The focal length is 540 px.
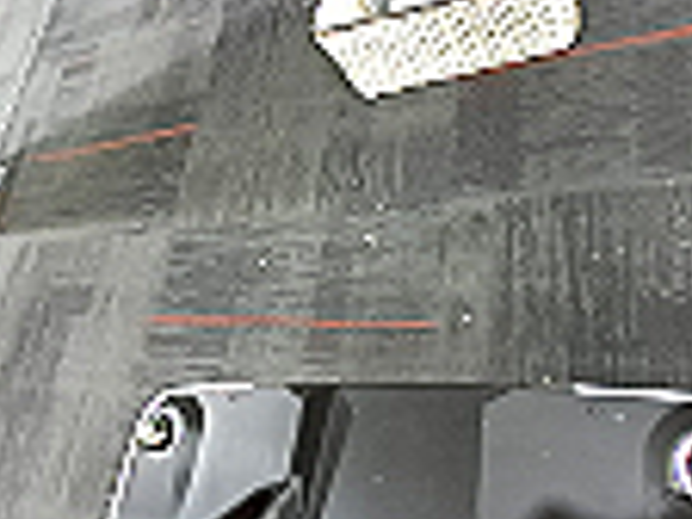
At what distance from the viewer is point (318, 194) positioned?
1.01 meters

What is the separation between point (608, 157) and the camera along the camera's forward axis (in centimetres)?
75.6

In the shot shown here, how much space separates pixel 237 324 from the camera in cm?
99.9

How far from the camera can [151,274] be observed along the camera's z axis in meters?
1.16

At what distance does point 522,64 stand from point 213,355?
74.2 centimetres

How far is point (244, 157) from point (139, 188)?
0.998ft

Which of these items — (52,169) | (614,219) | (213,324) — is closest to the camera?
(614,219)

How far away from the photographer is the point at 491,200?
0.83 meters

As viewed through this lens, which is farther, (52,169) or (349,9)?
(52,169)

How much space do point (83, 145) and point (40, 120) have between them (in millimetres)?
276

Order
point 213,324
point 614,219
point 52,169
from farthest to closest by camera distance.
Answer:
point 52,169 > point 213,324 > point 614,219

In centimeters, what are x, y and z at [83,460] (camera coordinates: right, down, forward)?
(-50.1, 38.5, 107.2)

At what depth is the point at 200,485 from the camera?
593mm

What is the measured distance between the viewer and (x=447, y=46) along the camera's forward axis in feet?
2.84

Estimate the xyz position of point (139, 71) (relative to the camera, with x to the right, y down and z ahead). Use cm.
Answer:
(-54.3, -49.8, 145.2)

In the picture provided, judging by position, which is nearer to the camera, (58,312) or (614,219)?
(614,219)

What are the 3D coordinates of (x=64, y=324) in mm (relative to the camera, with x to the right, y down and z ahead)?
(-622, 144, 1242)

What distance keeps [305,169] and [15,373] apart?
82.4cm

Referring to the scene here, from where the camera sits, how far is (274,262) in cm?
100.4

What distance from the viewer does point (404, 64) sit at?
0.92 meters

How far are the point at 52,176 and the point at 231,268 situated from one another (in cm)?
74.7

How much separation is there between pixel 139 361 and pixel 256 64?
68.4 cm

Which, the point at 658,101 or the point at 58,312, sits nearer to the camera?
the point at 658,101
